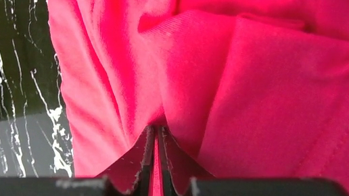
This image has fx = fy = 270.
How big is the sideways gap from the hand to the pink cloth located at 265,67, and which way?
The side offset from the fingertips to the pink cloth located at 265,67 works out to 4.3 cm right.
